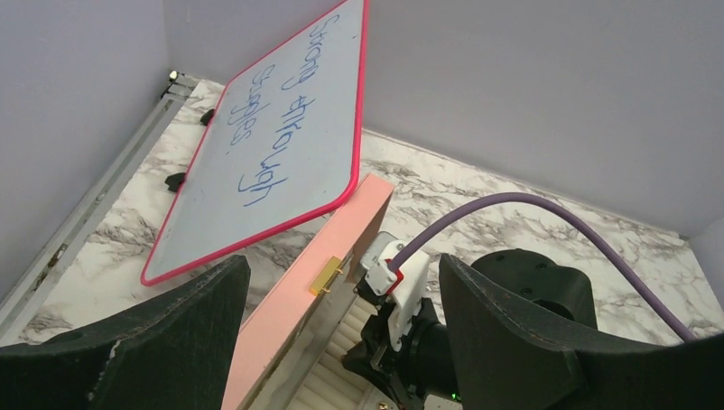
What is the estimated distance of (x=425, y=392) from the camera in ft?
1.023

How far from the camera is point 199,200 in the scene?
475 millimetres

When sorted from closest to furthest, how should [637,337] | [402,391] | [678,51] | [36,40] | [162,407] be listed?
[162,407]
[402,391]
[36,40]
[678,51]
[637,337]

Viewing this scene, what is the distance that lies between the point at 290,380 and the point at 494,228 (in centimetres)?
47.7

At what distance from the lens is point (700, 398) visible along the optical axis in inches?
1.58

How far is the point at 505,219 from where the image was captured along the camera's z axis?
736 mm

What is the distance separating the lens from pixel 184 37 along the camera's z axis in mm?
674

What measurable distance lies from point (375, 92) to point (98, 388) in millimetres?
691

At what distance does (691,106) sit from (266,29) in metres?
0.720

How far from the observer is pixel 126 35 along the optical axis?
0.555 m

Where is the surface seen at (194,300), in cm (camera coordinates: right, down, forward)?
(-4.3, 2.4, 9.9)

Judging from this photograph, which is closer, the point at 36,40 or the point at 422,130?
the point at 36,40

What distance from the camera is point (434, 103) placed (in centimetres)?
71.1

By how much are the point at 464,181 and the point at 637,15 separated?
0.363 meters

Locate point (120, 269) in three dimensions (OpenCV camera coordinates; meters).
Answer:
(-0.293, 0.078, 0.469)

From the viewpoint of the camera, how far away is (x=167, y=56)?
27.62 inches

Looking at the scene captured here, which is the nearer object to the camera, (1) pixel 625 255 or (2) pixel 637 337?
(2) pixel 637 337

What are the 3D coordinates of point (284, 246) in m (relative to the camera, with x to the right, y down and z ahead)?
(-0.110, 0.060, 0.559)

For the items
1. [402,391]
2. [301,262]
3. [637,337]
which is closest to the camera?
[301,262]

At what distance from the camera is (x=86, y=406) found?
0.196 feet

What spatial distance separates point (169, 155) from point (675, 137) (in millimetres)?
869

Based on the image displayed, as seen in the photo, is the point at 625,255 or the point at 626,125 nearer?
the point at 626,125
